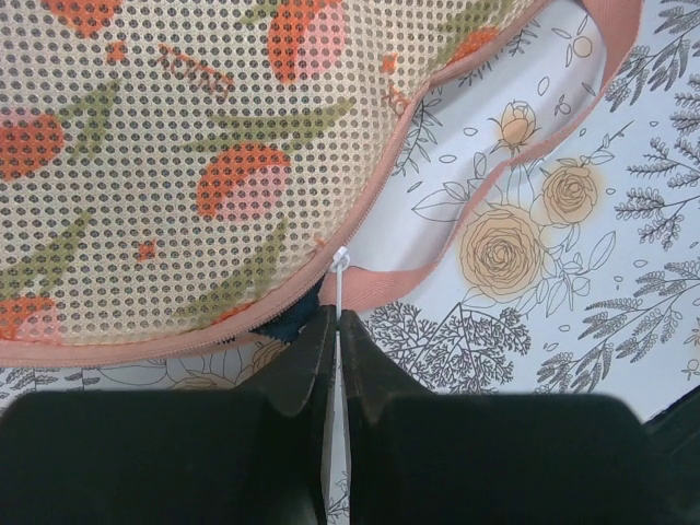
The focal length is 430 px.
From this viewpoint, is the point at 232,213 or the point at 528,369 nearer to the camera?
the point at 232,213

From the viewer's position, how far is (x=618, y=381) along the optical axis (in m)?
0.199

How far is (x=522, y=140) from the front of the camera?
18.6 centimetres

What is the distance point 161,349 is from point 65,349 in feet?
0.091

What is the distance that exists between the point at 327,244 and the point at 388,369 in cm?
5.5

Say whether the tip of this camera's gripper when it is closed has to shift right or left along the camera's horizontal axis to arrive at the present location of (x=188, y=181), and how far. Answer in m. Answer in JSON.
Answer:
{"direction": "left", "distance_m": 0.044}

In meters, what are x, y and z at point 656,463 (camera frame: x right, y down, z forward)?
(0.023, 0.014, 0.031)

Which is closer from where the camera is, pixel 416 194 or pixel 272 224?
pixel 272 224

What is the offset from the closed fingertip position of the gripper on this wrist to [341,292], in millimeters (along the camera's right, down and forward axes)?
(2, -7, 25)

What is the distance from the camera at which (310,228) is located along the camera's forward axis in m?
0.134

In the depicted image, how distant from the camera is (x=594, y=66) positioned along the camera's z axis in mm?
189

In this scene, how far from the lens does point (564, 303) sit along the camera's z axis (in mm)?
193

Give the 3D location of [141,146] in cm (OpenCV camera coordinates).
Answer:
(-5.9, -3.6, 12.6)

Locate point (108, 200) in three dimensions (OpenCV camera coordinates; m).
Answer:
(-0.069, -0.019, 0.126)

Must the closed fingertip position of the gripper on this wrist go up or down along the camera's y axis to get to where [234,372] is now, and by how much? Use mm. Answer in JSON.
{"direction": "down", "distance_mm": 25}

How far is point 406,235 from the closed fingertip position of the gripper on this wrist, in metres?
0.053

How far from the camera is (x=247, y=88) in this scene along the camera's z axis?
0.130m

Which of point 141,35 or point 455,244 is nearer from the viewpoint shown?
point 141,35

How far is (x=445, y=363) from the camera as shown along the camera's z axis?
187 millimetres

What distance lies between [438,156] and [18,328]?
0.527 feet

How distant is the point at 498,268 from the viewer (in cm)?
18.8

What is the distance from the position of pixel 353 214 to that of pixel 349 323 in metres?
0.034

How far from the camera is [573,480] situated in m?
0.030

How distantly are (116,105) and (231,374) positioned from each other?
0.349 ft

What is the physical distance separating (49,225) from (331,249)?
3.33 inches
